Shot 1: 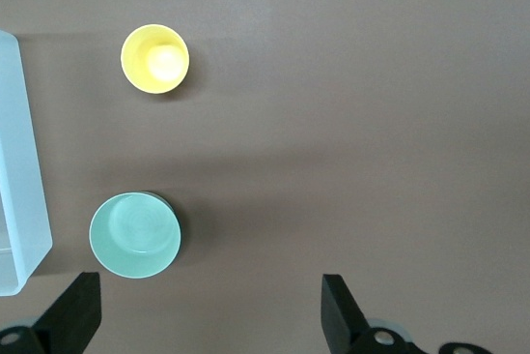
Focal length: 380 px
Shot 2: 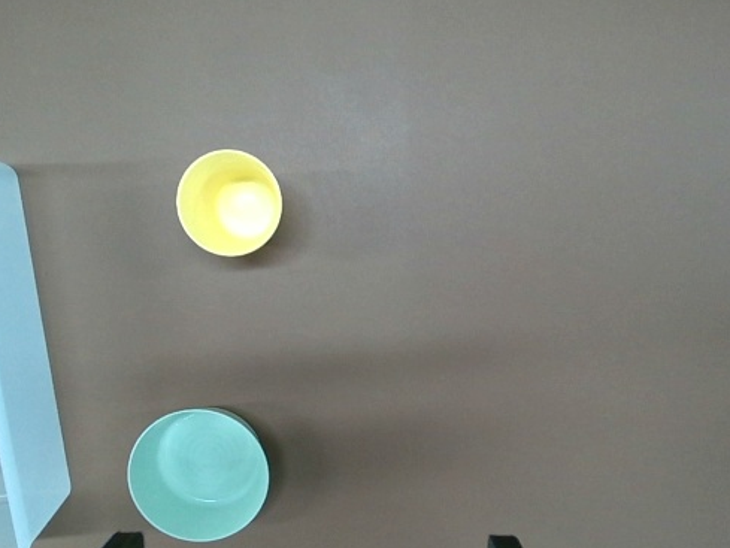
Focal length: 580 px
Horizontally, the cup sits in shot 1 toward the left.
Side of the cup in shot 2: left.
